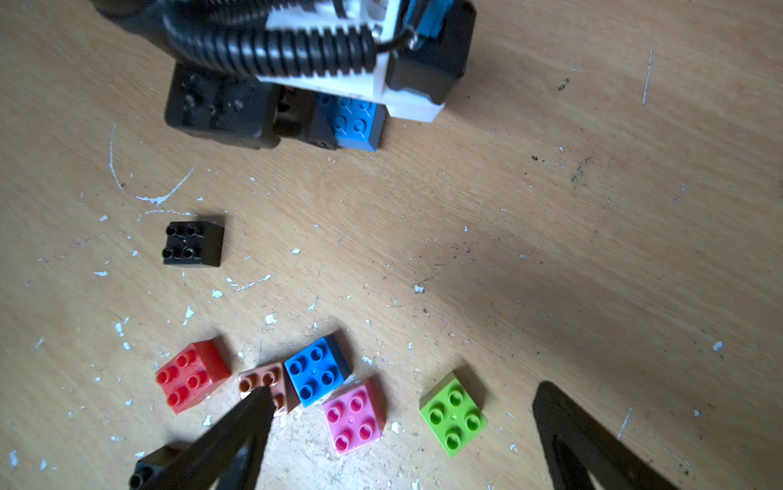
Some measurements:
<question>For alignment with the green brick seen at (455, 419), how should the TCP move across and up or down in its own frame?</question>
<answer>Aligning the claw with the green brick seen at (455, 419) in the gripper's own frame takes 3.6 cm to the right and 8.2 cm down.</answer>
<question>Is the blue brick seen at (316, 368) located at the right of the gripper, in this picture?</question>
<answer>No.</answer>
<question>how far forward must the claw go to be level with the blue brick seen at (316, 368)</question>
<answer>In the pointing direction, the distance still to close between the jaws and the blue brick seen at (316, 368) is 6.7 cm.</answer>
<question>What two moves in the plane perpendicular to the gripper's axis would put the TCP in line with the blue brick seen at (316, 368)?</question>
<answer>The sideways and vertical offset from the gripper's axis to the blue brick seen at (316, 368) is 5.5 cm to the left and 6.5 cm down.</answer>
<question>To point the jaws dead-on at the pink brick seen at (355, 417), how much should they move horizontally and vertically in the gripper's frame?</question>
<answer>To line the gripper up with the pink brick seen at (355, 417) in its own frame, it should move 2.8 cm to the left and 8.5 cm down.</answer>
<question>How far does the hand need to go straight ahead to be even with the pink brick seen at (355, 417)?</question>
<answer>The forward offset of the pink brick seen at (355, 417) from the gripper's fingertips along the gripper's pointing direction is 4.8 cm.</answer>
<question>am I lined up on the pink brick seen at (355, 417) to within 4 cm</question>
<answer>No.</answer>
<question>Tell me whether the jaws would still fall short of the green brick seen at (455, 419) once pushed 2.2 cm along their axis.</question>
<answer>Yes.</answer>
